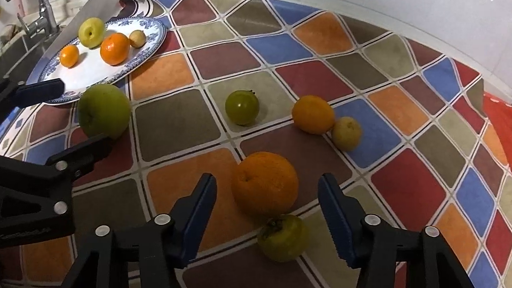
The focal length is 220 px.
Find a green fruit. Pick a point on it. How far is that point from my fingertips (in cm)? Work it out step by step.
Where the fingertips would meet: at (268, 178), depth ≈ 12.9 cm
Green fruit: at (241, 107), depth ≈ 17.0 cm
Ahead = object depth - fingertip depth = 17.0 - 12.9 = 4.1 cm
Right of the fingertips ≈ -2.1 cm
Down from the fingertips ≈ -4.5 cm
Distance = sqrt(ahead^2 + right^2 + down^2) = sqrt(4.1^2 + (-2.1)^2 + (-4.5)^2) = 6.4 cm
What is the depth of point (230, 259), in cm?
11.0
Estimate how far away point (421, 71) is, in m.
0.276
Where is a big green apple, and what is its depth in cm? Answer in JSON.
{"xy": [104, 110], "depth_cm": 12.9}
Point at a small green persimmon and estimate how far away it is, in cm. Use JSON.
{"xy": [283, 237], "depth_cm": 10.3}
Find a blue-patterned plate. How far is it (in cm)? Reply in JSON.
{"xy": [151, 48], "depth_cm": 23.0}
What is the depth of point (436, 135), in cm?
19.7
